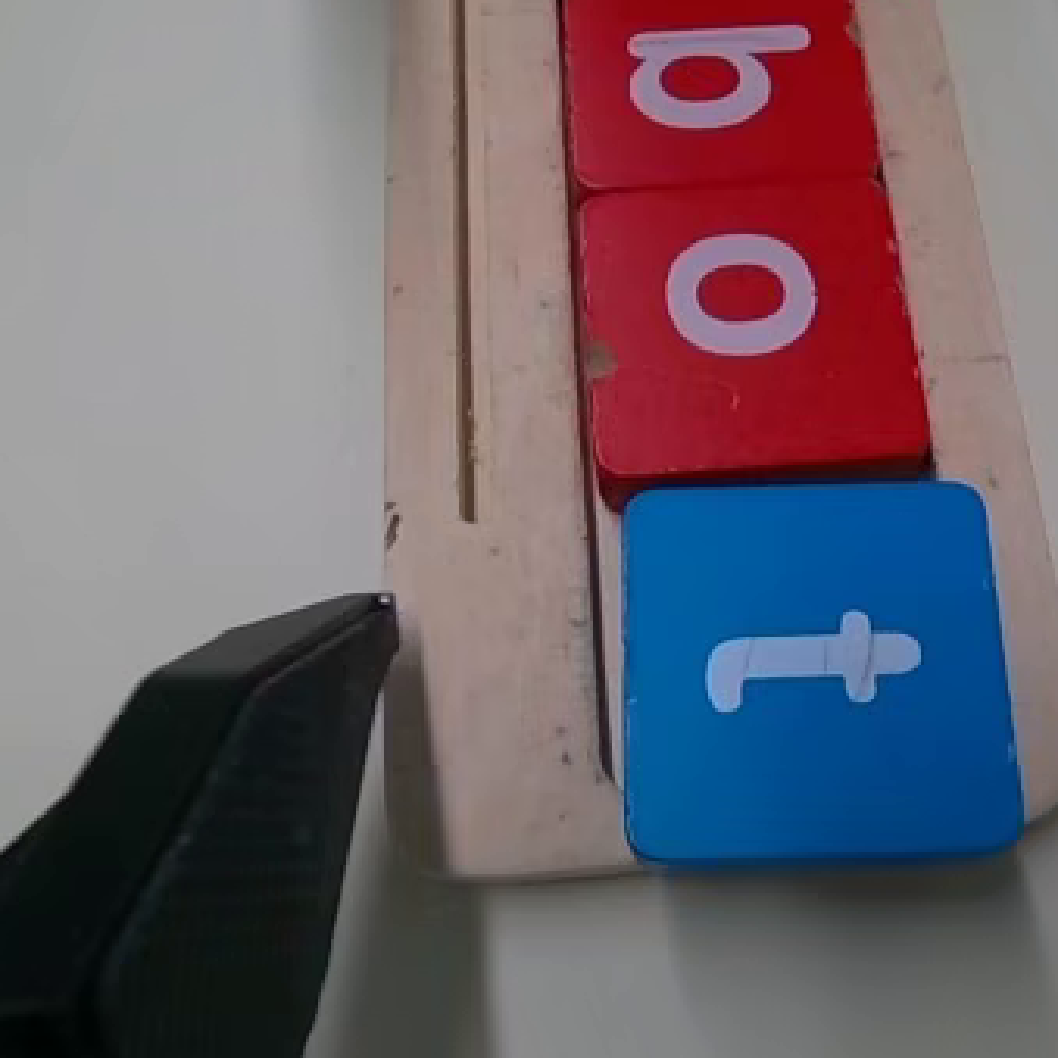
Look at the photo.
### Grasp planning: width of the blue block seen at x=819, y=678, in centimeters? Just the number.
3.2

### how far is it the pale wooden tray seen at x=500, y=529 to the blue block seen at x=819, y=678
(Unit: centimeters) Just the number.
3.4

### depth of the blue block seen at x=819, y=678
(Unit: centimeters) Just the number.
10.5

### i need the depth for the pale wooden tray
(Unit: centimeters) Just the number.
11.8

